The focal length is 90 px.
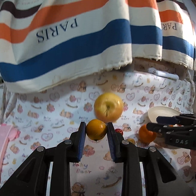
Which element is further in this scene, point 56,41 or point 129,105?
point 129,105

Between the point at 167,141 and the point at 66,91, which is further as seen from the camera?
the point at 66,91

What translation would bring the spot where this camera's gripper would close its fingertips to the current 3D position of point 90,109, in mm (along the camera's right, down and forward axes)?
(-20, 1, 186)

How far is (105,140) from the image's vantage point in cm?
21.2

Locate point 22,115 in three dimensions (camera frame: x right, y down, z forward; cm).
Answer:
(-28.4, 6.4, 26.0)

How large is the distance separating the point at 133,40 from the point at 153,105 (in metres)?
0.276

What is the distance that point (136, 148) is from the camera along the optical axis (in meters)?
0.066

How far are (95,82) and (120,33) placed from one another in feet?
0.546

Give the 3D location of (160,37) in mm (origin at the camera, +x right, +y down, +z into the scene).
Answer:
(198, -191, 193)

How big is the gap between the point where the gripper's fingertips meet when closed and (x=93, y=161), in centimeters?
9.4

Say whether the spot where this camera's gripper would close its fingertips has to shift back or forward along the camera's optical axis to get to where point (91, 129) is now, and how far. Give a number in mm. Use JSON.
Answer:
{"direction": "back", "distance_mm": 22}

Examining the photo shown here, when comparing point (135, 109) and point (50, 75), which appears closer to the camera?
point (50, 75)

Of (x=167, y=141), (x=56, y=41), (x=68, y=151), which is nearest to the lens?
(x=68, y=151)

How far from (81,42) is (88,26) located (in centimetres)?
5.1

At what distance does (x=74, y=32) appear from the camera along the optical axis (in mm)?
193

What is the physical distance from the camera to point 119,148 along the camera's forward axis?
0.070 meters

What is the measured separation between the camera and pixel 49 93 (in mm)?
275

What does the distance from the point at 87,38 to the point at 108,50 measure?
6.7 centimetres

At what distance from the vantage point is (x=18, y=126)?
0.791 feet

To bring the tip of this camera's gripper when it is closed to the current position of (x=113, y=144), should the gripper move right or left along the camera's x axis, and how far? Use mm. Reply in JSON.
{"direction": "right", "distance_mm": 18}

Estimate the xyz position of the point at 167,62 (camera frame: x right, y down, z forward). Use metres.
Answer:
(0.432, -0.221, 0.423)

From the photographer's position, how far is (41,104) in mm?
278

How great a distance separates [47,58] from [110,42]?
0.542 ft

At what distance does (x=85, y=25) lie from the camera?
187mm

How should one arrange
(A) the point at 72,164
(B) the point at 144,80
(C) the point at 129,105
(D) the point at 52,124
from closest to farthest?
1. (A) the point at 72,164
2. (D) the point at 52,124
3. (B) the point at 144,80
4. (C) the point at 129,105

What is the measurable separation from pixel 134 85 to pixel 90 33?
218 millimetres

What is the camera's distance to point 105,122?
10.14 inches
